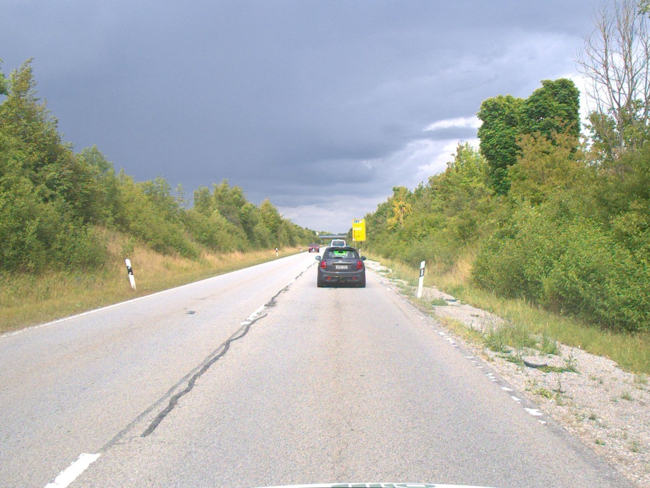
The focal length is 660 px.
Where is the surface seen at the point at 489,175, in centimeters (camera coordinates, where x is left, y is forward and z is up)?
(-1032, 4072, 411)

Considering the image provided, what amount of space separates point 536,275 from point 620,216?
2966 millimetres

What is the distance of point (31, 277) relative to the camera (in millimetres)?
20068

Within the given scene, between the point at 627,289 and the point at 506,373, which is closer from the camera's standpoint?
the point at 506,373

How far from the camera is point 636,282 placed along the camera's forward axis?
11.9 m

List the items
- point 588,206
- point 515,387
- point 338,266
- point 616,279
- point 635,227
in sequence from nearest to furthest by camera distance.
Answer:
point 515,387 < point 616,279 < point 635,227 < point 588,206 < point 338,266

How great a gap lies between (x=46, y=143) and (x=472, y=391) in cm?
2378

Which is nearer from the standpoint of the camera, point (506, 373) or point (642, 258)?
point (506, 373)

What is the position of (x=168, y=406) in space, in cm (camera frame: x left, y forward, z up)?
(147, 623, -145)

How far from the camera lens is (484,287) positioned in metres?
22.5

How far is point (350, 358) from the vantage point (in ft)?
28.9

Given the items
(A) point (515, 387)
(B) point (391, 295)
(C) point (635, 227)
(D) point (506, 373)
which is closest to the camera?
(A) point (515, 387)

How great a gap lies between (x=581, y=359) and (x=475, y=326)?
2651mm

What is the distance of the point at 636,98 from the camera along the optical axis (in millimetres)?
18713

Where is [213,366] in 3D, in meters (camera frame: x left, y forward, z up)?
(1.39, 8.22, -1.45)

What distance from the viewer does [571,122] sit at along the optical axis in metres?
30.7

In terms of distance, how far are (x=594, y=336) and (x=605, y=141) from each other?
33.2ft

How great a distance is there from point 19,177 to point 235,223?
5264cm

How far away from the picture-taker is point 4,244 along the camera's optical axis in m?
19.9

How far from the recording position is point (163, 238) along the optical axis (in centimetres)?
3975

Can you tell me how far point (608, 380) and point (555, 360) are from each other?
4.06 ft

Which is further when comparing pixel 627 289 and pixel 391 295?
pixel 391 295

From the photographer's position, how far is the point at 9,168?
21568 mm
